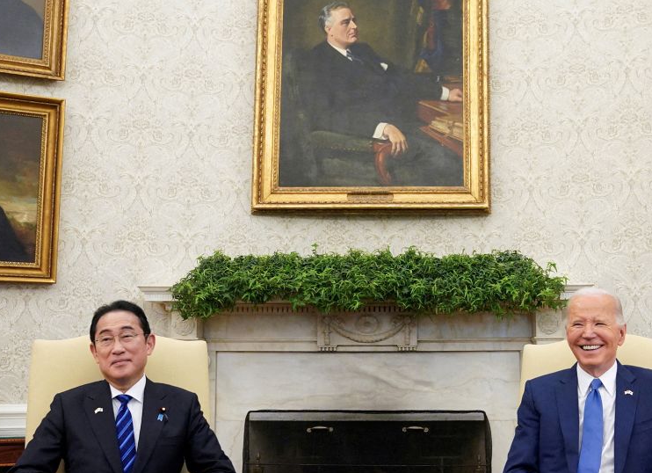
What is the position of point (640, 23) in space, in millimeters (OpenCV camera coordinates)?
(1993, -1353, 5330)

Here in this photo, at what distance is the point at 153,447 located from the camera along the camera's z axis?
128 inches

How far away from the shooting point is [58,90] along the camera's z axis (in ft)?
18.0

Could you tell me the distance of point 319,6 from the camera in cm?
560

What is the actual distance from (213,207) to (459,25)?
1.97m

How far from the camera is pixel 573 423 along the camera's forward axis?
3.16 metres

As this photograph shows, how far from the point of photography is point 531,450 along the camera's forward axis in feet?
10.5

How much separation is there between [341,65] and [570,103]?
1490mm

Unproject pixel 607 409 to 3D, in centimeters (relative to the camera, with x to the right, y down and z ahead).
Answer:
(107, 65, 319)

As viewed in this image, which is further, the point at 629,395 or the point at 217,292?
the point at 217,292

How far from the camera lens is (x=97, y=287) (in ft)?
17.6

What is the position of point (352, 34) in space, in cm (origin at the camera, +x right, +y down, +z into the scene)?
(18, -132, 558)

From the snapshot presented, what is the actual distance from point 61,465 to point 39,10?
10.2 ft

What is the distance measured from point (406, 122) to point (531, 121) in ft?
2.61

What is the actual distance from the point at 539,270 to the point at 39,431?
291 cm

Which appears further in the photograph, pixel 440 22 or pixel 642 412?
pixel 440 22

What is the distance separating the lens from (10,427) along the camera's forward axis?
5.10 metres

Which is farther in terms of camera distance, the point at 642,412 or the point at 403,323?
the point at 403,323

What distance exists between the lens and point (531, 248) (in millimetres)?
5293

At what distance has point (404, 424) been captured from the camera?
16.5 ft

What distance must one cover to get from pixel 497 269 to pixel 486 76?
1.29 meters
